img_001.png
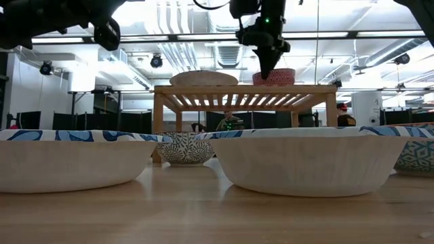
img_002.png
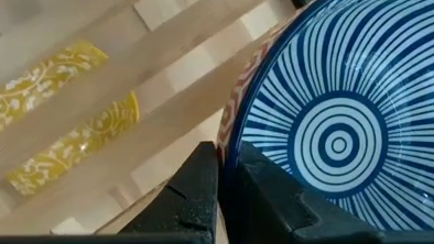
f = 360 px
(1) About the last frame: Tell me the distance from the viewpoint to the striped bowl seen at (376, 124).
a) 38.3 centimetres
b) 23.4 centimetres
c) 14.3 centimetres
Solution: c) 14.3 centimetres
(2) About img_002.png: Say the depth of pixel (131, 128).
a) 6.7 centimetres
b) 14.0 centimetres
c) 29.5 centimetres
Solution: b) 14.0 centimetres
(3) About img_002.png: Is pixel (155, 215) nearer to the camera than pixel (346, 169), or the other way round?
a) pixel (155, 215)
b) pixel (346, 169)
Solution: a) pixel (155, 215)
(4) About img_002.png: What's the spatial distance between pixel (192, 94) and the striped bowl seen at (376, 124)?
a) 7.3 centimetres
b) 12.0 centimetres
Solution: a) 7.3 centimetres
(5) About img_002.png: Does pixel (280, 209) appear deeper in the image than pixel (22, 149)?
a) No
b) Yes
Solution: a) No
